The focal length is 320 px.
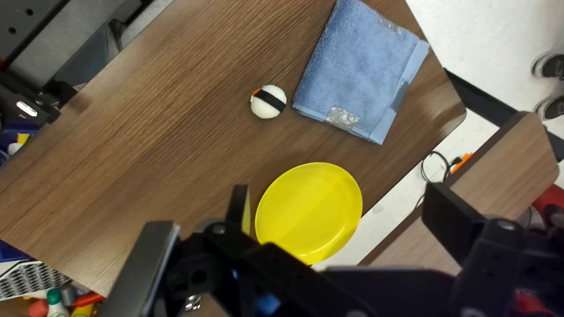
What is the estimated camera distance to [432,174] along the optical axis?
1.371 metres

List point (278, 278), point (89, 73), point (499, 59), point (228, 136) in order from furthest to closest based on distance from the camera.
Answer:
point (499, 59) > point (89, 73) > point (228, 136) > point (278, 278)

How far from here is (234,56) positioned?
417mm

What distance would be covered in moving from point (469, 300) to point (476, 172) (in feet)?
1.303

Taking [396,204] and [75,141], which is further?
[396,204]

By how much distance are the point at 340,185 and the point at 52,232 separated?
1.349ft

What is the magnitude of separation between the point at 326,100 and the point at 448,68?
1.032 meters

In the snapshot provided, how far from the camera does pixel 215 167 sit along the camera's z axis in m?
0.468

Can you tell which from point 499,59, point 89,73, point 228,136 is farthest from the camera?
point 499,59

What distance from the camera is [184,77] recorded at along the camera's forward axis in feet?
1.343

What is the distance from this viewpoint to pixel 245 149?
47.2cm

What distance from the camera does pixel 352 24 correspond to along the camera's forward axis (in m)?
0.416

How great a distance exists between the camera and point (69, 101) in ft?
1.256

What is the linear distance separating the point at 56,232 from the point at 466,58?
139.5cm

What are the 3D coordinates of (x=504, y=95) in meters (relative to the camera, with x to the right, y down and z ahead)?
(0.933, -0.273, 1.364)

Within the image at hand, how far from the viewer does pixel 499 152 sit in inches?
16.36

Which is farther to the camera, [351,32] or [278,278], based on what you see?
[351,32]

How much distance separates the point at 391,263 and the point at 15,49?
19.63 inches

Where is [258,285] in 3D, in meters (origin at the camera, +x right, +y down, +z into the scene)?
(-0.007, 0.035, 0.090)

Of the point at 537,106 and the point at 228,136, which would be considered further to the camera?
the point at 537,106

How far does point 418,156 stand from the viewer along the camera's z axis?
1.805 ft

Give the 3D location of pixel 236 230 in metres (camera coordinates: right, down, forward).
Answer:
(-0.016, 0.024, 0.112)

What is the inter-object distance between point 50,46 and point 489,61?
1.457 meters
